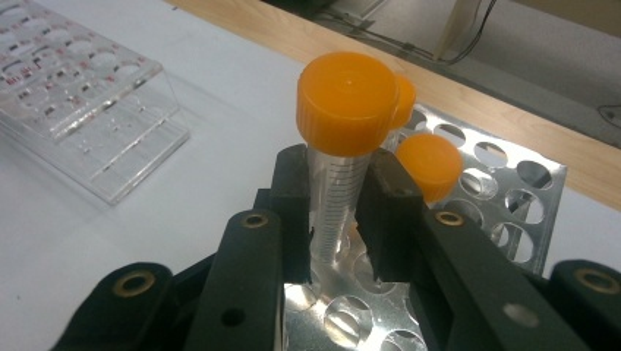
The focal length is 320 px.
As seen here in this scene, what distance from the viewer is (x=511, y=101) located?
1.35m

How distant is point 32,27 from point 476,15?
173.9 cm

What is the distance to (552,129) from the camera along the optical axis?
32.0cm

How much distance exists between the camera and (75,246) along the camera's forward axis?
0.684ft

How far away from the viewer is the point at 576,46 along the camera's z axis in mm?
1633

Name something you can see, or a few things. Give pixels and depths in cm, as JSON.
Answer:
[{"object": "orange-capped tube", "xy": [343, 103], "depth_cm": 5.4}, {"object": "metal rack", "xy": [506, 182], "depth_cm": 16.3}]

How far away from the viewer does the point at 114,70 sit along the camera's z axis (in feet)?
0.66

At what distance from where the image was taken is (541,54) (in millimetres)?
1569

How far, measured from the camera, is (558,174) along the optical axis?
0.17 m

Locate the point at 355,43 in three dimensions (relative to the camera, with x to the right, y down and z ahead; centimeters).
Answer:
(5.5, -16.2, 38.9)

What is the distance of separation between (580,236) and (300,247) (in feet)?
0.84

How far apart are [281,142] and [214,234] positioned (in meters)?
0.09

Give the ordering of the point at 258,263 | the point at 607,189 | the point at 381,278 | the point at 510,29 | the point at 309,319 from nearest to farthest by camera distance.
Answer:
the point at 258,263, the point at 381,278, the point at 309,319, the point at 607,189, the point at 510,29

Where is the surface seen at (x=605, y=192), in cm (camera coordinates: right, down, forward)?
(26.0, 1.5, 27.8)

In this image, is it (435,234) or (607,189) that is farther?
(607,189)

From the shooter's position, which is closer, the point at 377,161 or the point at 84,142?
the point at 377,161

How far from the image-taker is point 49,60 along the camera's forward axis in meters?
0.21

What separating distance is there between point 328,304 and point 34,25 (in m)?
0.28
